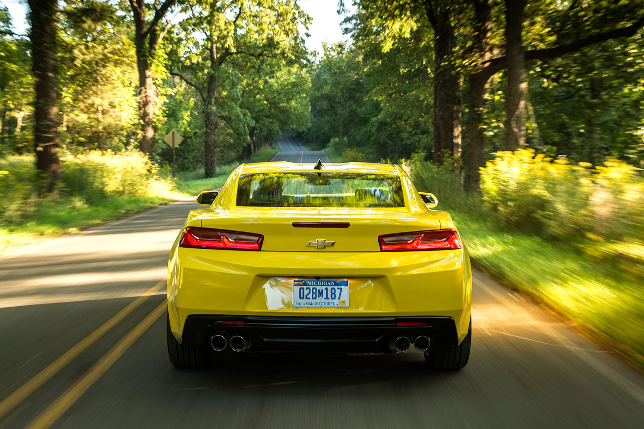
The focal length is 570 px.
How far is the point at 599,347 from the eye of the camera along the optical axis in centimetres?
480

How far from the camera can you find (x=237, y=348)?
3596 millimetres

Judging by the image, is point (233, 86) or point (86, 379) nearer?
point (86, 379)

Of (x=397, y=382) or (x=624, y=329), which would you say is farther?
(x=624, y=329)

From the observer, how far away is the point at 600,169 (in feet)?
27.9

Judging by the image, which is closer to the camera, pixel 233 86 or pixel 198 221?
pixel 198 221

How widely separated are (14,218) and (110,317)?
9071mm

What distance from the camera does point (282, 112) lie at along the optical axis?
67.6 metres

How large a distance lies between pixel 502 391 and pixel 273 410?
1.51 meters

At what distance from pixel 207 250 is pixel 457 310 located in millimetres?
1630

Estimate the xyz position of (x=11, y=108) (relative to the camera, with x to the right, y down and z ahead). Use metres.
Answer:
(-19.63, -6.70, 36.00)

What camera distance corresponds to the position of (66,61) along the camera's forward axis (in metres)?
22.2

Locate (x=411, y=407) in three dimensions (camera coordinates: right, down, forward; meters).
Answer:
(0.55, 1.17, 3.45)

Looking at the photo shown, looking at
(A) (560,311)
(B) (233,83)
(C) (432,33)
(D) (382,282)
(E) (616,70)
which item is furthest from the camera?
(B) (233,83)

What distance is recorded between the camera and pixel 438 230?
12.2ft

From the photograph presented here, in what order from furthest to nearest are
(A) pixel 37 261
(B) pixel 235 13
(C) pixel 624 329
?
1. (B) pixel 235 13
2. (A) pixel 37 261
3. (C) pixel 624 329

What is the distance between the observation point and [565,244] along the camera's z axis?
28.5 ft

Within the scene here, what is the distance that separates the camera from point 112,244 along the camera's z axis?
10.8 metres

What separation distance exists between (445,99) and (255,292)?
1760cm

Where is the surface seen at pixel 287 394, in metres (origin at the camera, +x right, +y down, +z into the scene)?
(-0.22, 1.15, 3.64)

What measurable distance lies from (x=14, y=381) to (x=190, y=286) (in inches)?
58.0

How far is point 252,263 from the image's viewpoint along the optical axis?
3473mm

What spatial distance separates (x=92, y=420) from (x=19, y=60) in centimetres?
1886
